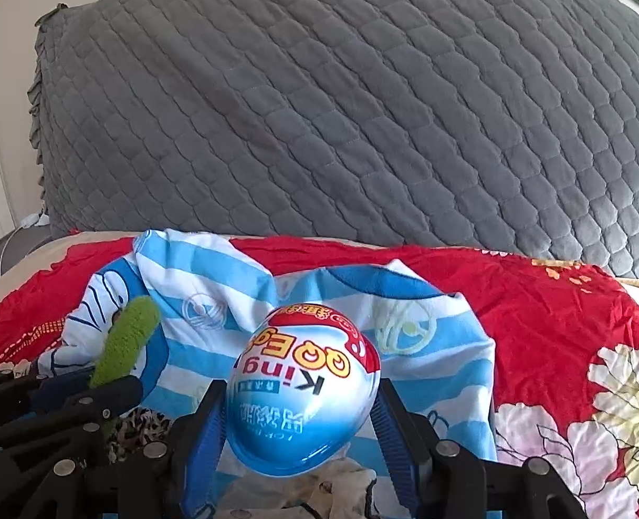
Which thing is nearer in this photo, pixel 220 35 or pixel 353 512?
pixel 353 512

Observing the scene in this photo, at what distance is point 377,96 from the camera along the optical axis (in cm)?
39.4

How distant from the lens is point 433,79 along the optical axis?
36.8 cm

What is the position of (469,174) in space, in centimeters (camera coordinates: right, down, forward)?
(20.5, -12.2, 40.1)

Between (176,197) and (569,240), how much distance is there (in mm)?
635

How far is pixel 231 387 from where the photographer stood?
0.10 m

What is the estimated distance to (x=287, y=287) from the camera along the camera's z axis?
222 millimetres

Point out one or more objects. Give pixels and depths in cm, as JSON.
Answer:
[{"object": "grey quilted headboard", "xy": [358, 94], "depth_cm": 39.8}, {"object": "egg-shaped toy", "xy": [303, 391], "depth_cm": 8.4}]

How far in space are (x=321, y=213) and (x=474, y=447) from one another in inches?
15.08

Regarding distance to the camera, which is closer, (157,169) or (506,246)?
(506,246)

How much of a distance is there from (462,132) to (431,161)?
0.06 metres

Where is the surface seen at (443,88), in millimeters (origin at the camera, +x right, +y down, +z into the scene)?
(167, -236, 370)

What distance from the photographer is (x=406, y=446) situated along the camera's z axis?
2.78 inches

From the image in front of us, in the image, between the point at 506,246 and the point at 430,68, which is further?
the point at 506,246

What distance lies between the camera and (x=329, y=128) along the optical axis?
1.380 ft

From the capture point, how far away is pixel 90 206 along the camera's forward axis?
1.750 ft

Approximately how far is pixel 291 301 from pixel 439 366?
0.10m

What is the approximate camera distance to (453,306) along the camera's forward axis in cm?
17.0
